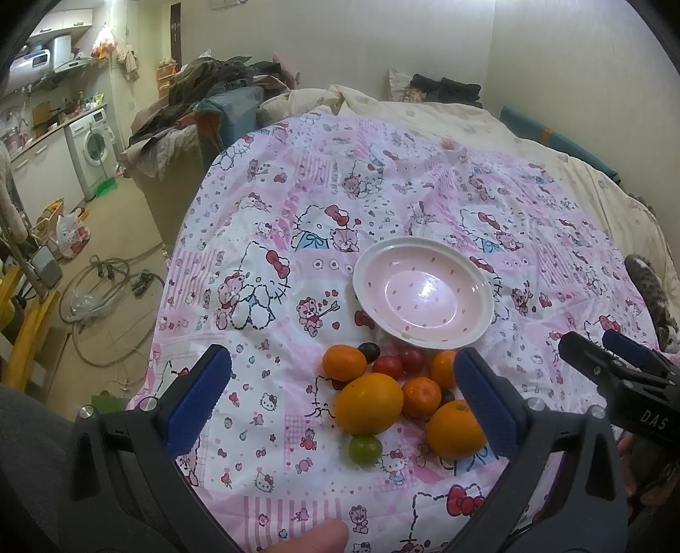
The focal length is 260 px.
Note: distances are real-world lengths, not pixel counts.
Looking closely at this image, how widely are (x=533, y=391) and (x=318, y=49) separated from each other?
1.734 meters

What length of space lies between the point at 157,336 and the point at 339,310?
0.844 feet

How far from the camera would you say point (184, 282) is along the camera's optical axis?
34.0cm

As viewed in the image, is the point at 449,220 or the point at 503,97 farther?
the point at 503,97

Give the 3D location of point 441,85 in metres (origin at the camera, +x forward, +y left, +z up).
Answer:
(1.234, -0.622, 1.164)

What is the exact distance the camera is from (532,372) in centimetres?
24.3

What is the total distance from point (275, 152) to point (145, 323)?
0.819 meters

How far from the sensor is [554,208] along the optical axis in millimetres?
580

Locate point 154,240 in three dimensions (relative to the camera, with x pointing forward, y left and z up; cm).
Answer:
(112.3, 99.5, 17.3)

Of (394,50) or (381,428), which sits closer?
(381,428)

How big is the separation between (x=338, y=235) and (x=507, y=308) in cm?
29.1

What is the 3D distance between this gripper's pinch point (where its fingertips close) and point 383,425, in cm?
12.0

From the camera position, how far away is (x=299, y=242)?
390mm

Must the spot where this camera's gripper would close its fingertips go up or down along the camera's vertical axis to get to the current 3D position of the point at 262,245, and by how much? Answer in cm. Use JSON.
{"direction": "up", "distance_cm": 7.3}

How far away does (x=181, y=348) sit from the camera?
25.7 centimetres

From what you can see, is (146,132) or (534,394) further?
(146,132)

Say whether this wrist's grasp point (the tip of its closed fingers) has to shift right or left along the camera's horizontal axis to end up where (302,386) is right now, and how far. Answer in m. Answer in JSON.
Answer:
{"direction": "left", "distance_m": 0.038}

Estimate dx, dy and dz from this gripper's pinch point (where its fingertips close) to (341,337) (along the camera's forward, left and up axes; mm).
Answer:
(159, 0, -38)

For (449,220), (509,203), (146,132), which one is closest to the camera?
(449,220)

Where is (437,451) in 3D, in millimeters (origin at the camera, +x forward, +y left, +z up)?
(184, -87, -161)

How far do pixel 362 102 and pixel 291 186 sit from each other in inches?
25.36

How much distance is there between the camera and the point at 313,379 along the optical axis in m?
0.248

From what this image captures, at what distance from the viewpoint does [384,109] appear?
86.3cm

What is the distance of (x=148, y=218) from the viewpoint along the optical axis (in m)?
1.267

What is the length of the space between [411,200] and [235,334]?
40.3 cm

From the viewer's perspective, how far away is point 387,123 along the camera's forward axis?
788 mm

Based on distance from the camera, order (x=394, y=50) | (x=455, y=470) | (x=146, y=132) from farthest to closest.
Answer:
(x=394, y=50) > (x=146, y=132) > (x=455, y=470)
